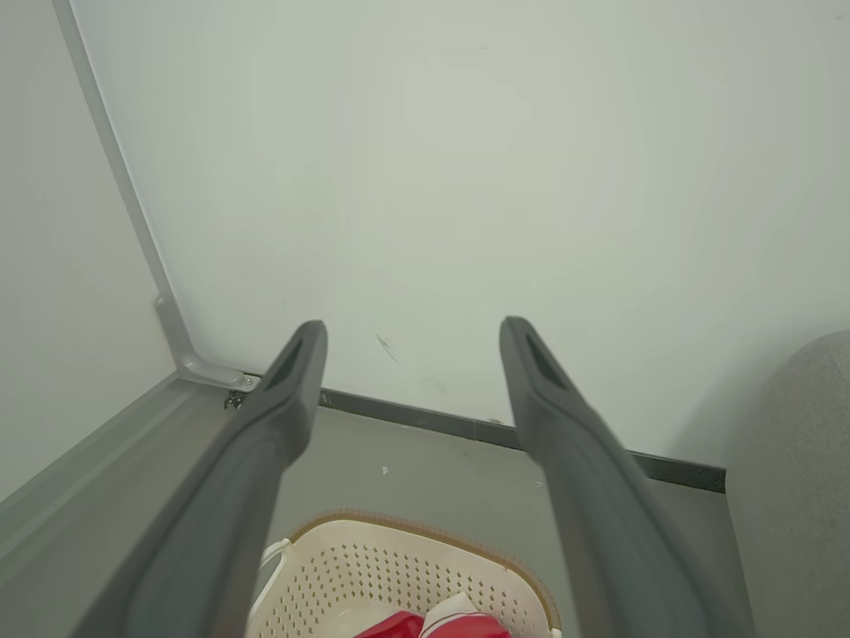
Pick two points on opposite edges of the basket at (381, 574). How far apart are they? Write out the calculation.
Actual size ≈ 26.7 cm
Opposite edges: (272, 574), (531, 574)
Size in pixels = 531 − 272 = 259 px
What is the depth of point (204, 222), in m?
0.781
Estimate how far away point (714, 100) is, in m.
0.412
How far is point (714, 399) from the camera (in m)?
0.559
